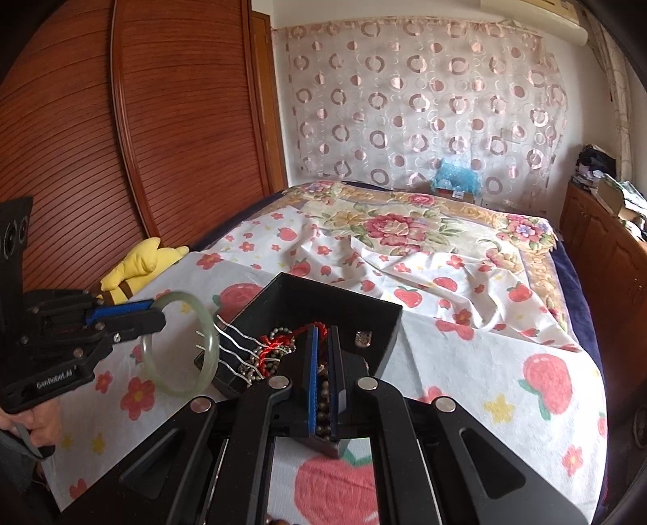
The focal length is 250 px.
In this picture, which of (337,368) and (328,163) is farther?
(328,163)

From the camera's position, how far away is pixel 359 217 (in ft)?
3.576

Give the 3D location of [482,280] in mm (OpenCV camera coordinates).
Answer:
(482, 23, 639)

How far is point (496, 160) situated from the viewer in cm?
136.4

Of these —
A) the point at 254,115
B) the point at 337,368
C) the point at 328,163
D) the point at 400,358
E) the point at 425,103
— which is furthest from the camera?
the point at 328,163

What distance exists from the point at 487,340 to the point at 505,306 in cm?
43.5

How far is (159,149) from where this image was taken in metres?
0.684

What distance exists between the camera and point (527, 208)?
4.535ft

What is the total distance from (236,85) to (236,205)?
615 millimetres

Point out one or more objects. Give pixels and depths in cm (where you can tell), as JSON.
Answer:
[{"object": "red braided cord", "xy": [277, 342]}, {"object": "black box", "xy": [360, 311], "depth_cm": 21.8}]

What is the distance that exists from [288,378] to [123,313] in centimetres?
12.5

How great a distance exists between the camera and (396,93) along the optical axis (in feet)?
4.696

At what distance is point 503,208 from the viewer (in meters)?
1.486

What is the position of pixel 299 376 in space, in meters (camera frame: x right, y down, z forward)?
(-0.008, 0.037, 0.084)

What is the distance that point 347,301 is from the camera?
0.222 meters

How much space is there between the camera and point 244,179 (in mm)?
1137

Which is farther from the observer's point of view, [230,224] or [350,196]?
[350,196]

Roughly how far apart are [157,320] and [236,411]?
0.374 feet
